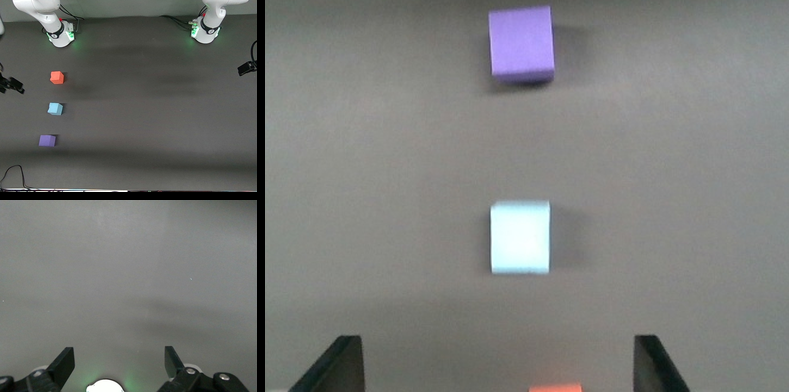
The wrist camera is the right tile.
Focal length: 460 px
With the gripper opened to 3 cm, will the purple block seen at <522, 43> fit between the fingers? No.
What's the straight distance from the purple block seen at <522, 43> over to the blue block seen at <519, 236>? 19.6 cm.
